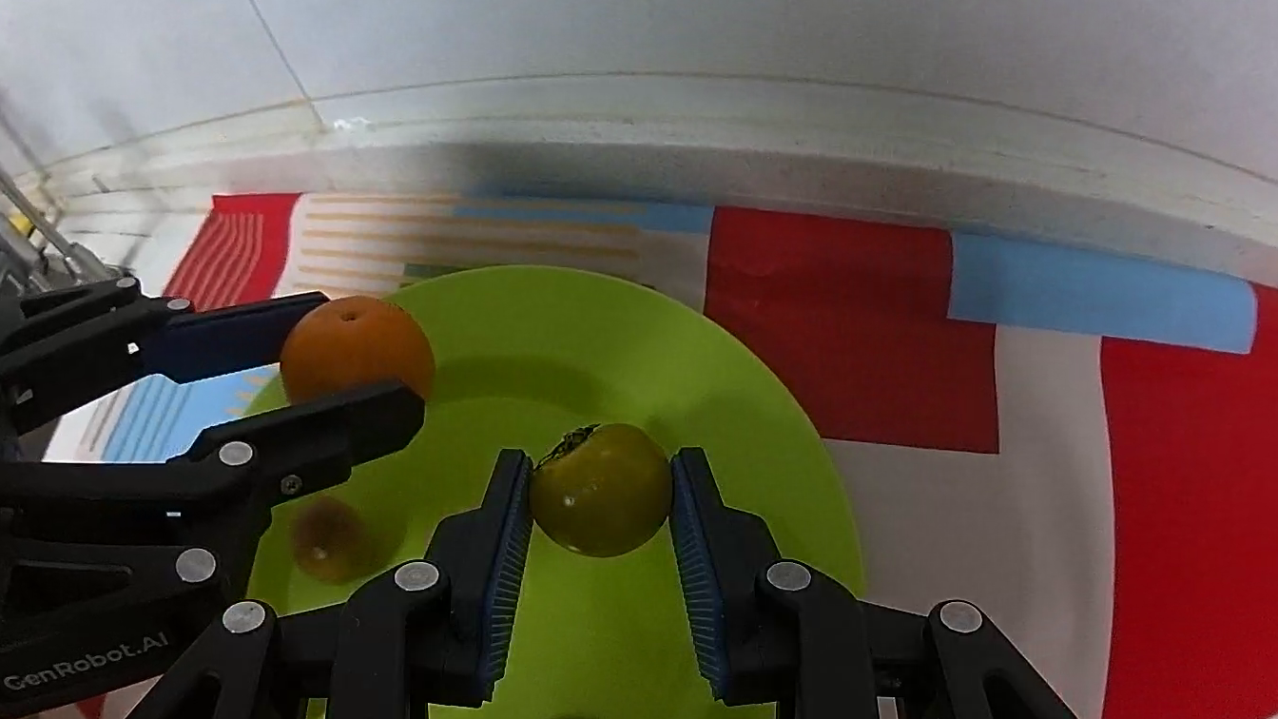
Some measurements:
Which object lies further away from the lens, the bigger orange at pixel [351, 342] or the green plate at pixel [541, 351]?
The green plate.
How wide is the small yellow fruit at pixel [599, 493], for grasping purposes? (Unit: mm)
Roughly 26 millimeters.
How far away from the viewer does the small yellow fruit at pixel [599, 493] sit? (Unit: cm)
Roughly 10.7 centimeters.
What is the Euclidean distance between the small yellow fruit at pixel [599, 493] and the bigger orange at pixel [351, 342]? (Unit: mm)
Roughly 69 millimeters.
